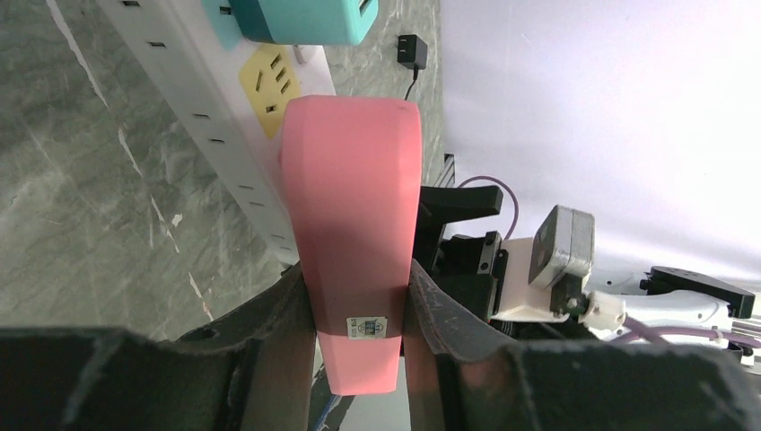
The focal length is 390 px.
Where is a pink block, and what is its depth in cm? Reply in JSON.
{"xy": [353, 141], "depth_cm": 8.2}
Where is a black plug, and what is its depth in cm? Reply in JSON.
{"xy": [410, 48], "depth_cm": 50.7}
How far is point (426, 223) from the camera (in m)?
0.302
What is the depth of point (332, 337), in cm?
13.1
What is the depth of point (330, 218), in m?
0.090
